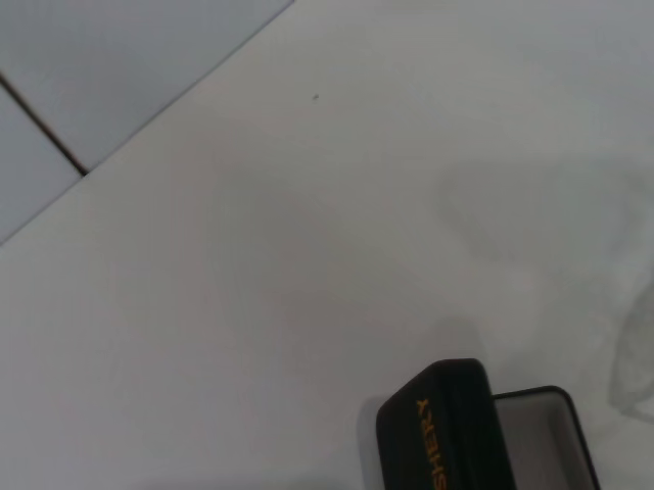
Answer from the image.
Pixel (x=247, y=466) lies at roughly 309 millimeters from the camera.
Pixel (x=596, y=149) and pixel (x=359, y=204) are 141 millimeters apart.
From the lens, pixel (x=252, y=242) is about 366 millimeters away.
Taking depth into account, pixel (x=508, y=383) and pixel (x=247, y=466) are 136 millimeters apart.
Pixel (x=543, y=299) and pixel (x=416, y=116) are 137 millimeters apart.
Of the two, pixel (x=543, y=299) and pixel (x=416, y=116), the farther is pixel (x=416, y=116).
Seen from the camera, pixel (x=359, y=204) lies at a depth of 369 millimeters.
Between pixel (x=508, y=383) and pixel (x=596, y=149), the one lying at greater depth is pixel (x=596, y=149).
